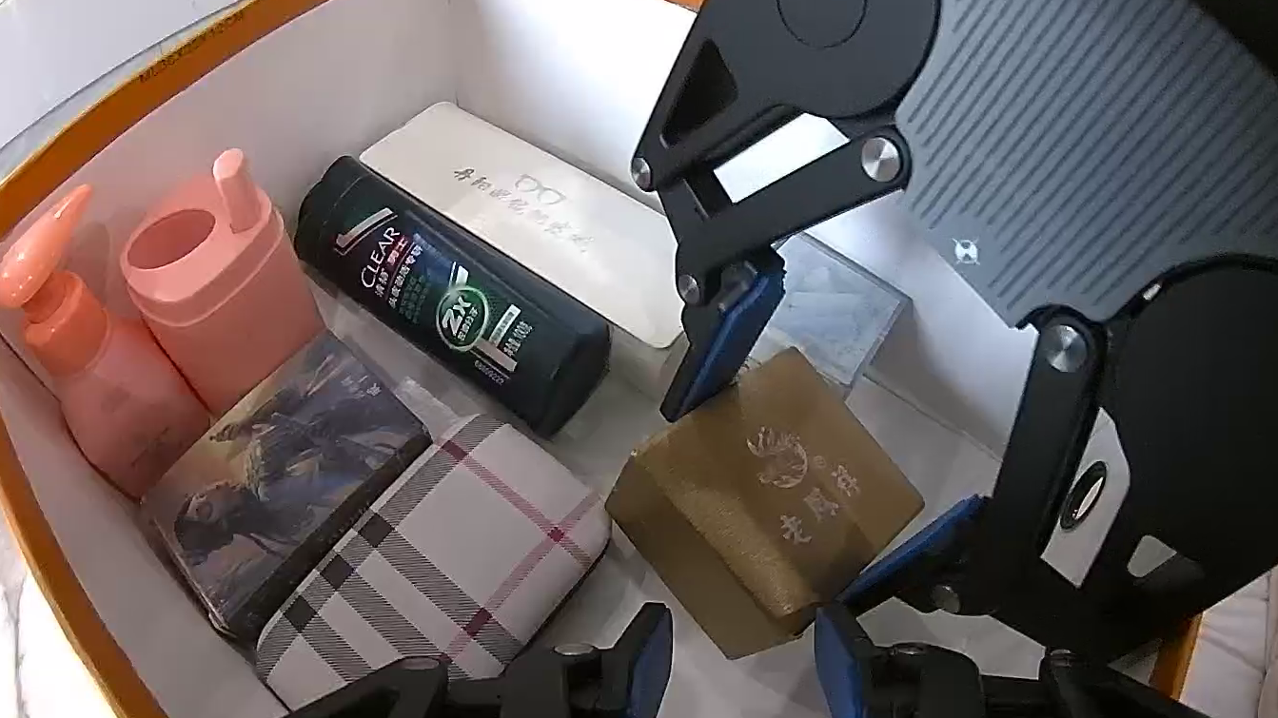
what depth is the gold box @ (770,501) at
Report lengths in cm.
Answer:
About 18.2 centimetres from the camera.
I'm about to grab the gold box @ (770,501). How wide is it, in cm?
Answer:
Just about 7.1 centimetres.
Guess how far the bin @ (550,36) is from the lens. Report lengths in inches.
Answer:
Looks like 8.4 inches.
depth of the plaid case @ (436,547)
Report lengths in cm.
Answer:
Roughly 18.0 centimetres from the viewpoint.
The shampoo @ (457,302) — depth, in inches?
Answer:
I'd say 8.1 inches.
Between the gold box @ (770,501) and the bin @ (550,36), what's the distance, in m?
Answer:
Approximately 0.176 metres.
